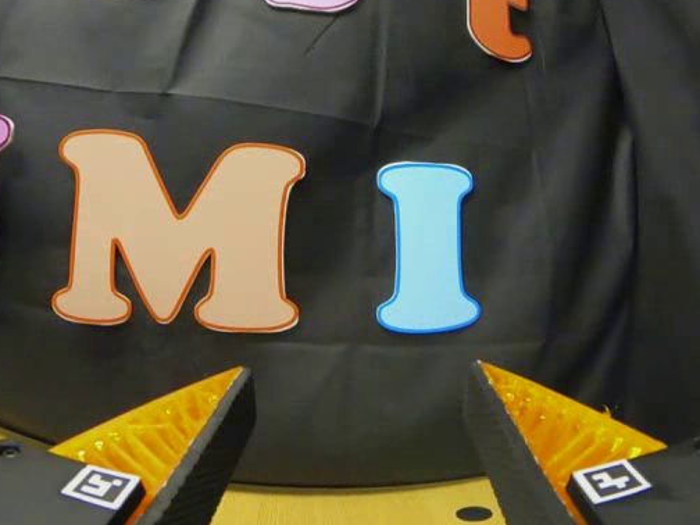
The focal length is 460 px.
Compare the surface at <363, 92> with the surface at <545, 484>: which one is closer to the camera?
Answer:
The surface at <545, 484>
Am I right that the surface at <684, 147> is closer to the camera than the surface at <231, 0>, or not? True or false?
Answer:
False
So how far is the surface at <699, 293> from the surface at <684, 147> (inches)?
Answer:
14 inches
Seen from the camera, which is farther off, the surface at <43, 225> or the surface at <678, 60>?
Answer:
The surface at <678, 60>
From the camera, how far is the surface at <699, 293> (inches)?
Answer:
27 inches
